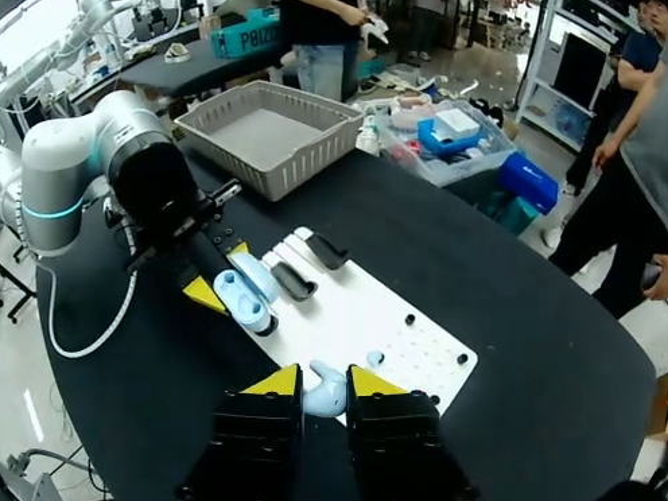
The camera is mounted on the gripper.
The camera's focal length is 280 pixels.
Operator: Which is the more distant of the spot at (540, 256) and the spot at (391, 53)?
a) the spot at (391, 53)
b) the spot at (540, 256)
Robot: a) the spot at (391, 53)
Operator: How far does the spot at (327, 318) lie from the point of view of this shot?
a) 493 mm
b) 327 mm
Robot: b) 327 mm
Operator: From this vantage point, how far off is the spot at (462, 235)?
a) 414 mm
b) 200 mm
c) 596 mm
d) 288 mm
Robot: a) 414 mm
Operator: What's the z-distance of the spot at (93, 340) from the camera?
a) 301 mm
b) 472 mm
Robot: a) 301 mm
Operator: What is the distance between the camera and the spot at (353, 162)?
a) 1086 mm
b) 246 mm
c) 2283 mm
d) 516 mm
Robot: d) 516 mm
